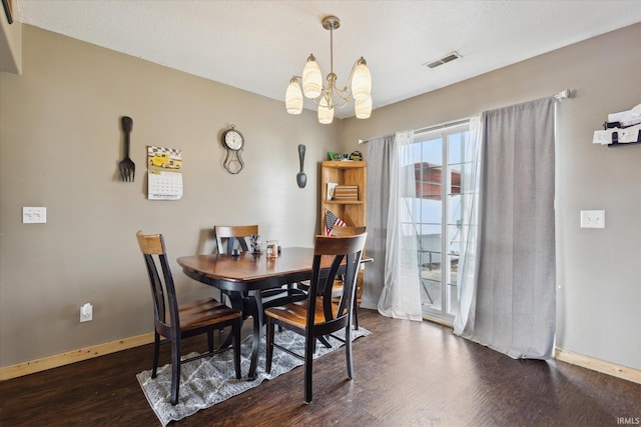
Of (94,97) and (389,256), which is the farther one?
(389,256)

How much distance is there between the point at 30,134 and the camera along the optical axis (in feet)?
7.06

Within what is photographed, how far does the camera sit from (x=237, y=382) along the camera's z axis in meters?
1.96

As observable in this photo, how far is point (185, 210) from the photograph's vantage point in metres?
2.86

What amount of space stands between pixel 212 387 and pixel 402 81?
3.06 meters

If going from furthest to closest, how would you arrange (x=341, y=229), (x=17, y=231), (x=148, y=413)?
1. (x=341, y=229)
2. (x=17, y=231)
3. (x=148, y=413)

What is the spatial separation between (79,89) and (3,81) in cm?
41

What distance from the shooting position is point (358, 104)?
2.08m

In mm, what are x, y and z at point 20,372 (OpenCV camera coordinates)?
(-2068, 1098, 2078)

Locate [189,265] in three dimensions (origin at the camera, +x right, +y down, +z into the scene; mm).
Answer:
(-882, 351, 2033)

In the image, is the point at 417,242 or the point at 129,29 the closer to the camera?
the point at 129,29

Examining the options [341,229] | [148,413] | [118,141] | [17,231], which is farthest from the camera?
[341,229]

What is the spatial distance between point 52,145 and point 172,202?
36.2 inches

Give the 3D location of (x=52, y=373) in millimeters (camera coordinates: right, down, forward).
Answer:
(-1884, 1127, 2119)

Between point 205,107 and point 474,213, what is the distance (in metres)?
2.76

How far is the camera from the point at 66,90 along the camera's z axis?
228 cm

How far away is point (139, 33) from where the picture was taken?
7.38ft

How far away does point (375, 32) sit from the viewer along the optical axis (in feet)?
7.22

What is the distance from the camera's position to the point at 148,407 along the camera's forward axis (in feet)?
5.65

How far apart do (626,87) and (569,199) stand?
0.83 metres

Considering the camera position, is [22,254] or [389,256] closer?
[22,254]

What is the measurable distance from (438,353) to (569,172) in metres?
1.75

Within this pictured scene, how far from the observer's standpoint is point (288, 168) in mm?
3674
